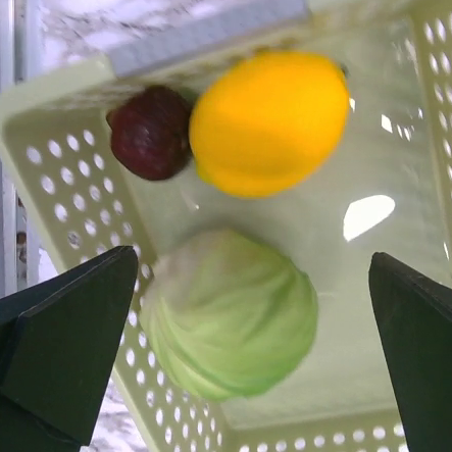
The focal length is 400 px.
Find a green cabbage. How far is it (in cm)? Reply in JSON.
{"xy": [228, 319], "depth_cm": 19.2}
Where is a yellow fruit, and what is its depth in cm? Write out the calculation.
Position in the image: (268, 122)
Endpoints: (190, 124), (345, 124)
Size in the image = 345 − 190 = 155 px
Actual size ≈ 7.6 cm
Distance = focal length × actual size / size in the image = 400 × 7.6 / 155 = 19.6 cm
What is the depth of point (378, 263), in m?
0.136
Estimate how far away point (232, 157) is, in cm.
19.0
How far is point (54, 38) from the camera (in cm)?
23.6
